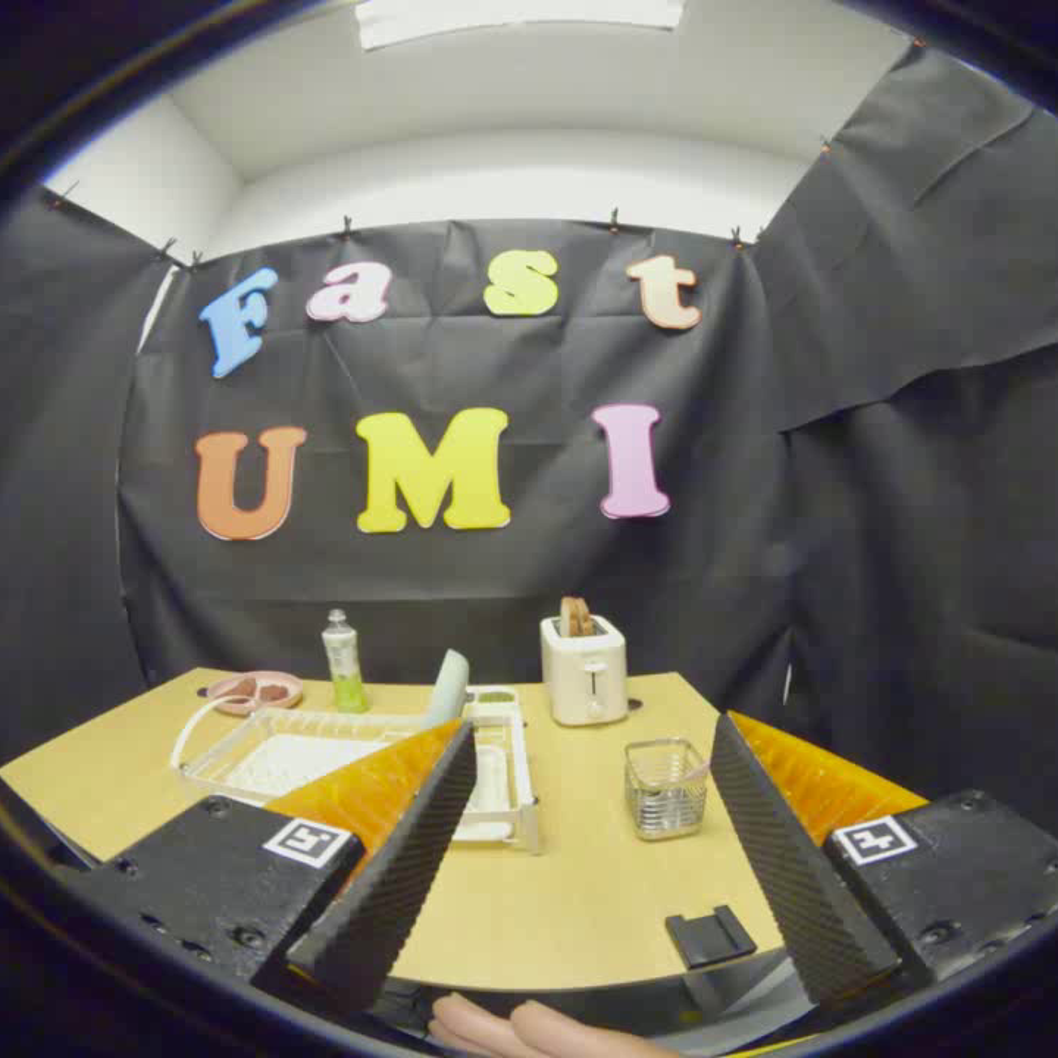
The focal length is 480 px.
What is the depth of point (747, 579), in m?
1.14
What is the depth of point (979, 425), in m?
0.54
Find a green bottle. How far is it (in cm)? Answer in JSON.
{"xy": [344, 664], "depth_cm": 73.1}
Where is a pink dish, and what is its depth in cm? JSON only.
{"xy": [256, 691], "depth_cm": 71.9}
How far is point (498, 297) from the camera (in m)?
1.07
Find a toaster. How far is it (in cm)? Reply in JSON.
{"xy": [585, 667], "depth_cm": 71.8}
